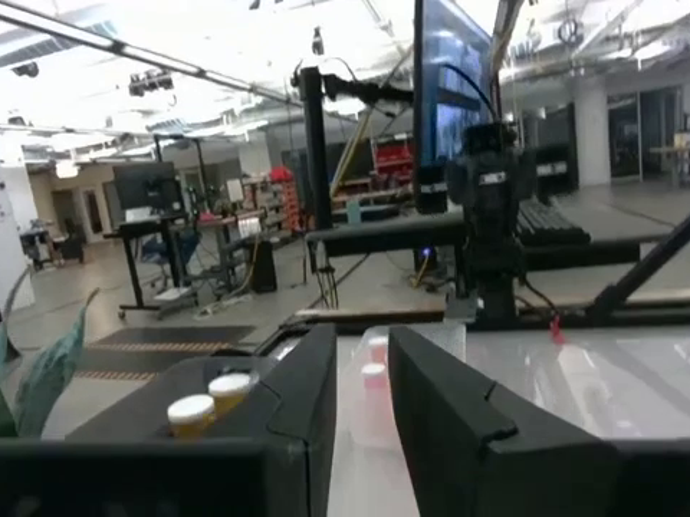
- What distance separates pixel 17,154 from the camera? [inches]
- Maybe 166.5 inches.
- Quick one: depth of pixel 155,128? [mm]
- 4513 millimetres, roughly.
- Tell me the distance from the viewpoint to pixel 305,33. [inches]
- Its depth is about 156.1 inches.
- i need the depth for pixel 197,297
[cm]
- 364.8 centimetres, roughly.
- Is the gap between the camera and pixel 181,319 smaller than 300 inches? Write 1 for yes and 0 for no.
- 1
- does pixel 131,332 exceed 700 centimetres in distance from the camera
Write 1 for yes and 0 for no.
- 0
